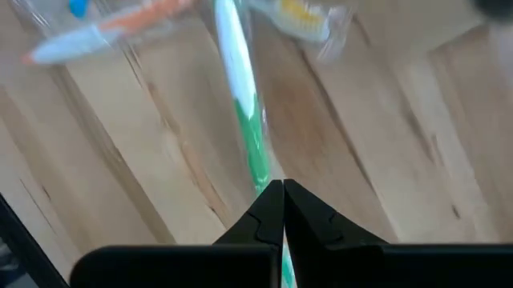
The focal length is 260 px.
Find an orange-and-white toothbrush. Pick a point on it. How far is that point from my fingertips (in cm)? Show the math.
Where the fingertips would meet: pixel (286, 188), depth ≈ 10.9 cm
Orange-and-white toothbrush: pixel (93, 37), depth ≈ 14.1 cm
Forward = object depth - fingertip depth = 14.1 - 10.9 = 3.2 cm
Right of the fingertips ≈ -10.3 cm
Down from the fingertips ≈ -7.8 cm
Straight-line distance = sqrt(forward^2 + right^2 + down^2) = sqrt(3.2^2 + (-10.3)^2 + (-7.8)^2) = 13.3 cm
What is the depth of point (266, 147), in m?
0.15
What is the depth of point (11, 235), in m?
0.18
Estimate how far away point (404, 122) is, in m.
0.15
